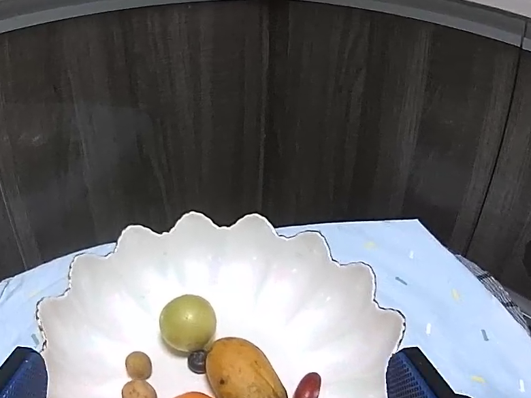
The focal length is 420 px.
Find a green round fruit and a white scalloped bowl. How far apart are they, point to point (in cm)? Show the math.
Green round fruit: pixel (188, 320), depth ≈ 32.8 cm
White scalloped bowl: pixel (280, 292), depth ≈ 39.5 cm
Difference in the image plane ≈ 8.4 cm
Depth difference = 39.5 − 32.8 = 6.7 cm
Distance = √(difference in the image plane² + depth difference²) = √(8.4² + 6.7²) = 10.7 cm
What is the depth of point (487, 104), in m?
0.40
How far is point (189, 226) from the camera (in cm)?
40.9
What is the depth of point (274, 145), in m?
0.70
